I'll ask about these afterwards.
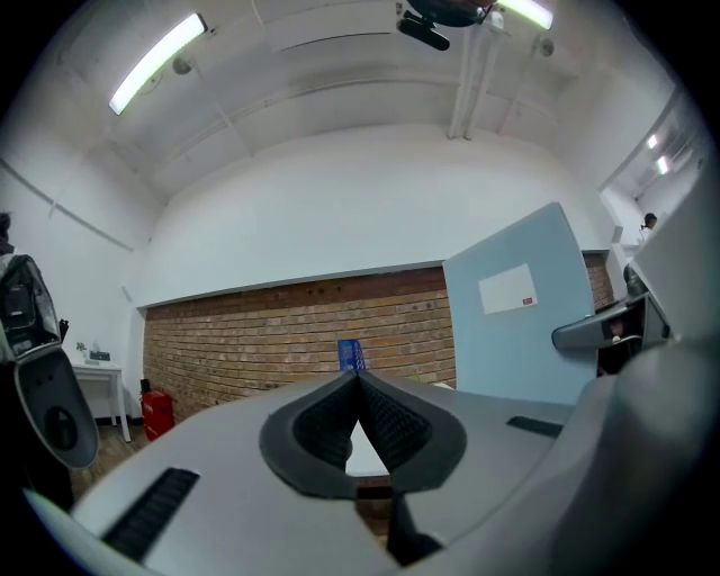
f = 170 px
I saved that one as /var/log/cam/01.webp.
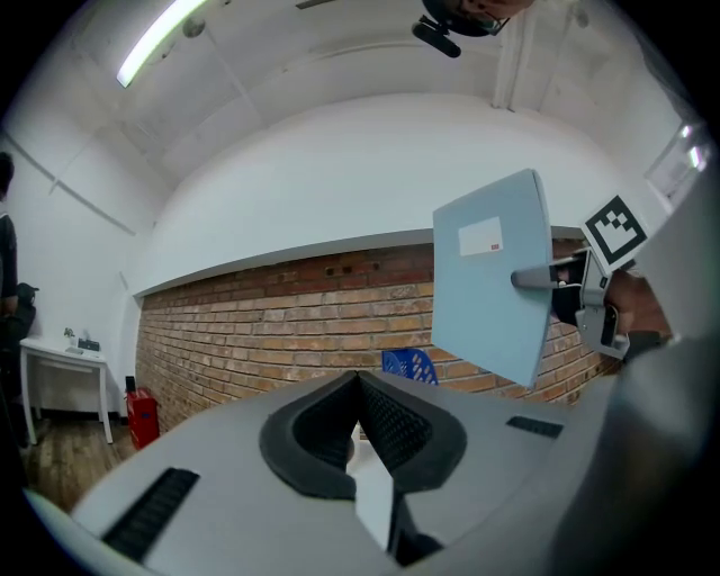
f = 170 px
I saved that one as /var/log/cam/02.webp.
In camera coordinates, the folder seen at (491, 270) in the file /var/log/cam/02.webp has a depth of 22.6 cm.
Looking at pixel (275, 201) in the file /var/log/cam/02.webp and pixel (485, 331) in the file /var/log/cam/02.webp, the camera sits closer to pixel (485, 331) in the file /var/log/cam/02.webp.
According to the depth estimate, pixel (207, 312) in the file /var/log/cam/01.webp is 112.3 cm from the camera.
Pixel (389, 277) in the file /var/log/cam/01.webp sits 104.5 cm from the camera.
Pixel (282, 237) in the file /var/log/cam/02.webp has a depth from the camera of 63.4 cm.
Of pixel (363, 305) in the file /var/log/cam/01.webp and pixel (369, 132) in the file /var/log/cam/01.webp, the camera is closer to pixel (363, 305) in the file /var/log/cam/01.webp.
